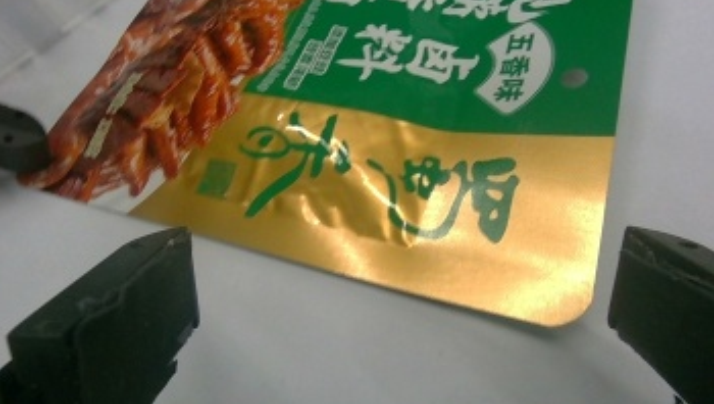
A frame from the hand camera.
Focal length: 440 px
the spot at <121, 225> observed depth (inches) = 6.6
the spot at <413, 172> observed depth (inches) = 5.7
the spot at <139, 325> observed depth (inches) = 2.8
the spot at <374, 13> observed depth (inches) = 7.3
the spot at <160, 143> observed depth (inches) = 6.9
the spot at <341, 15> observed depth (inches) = 7.5
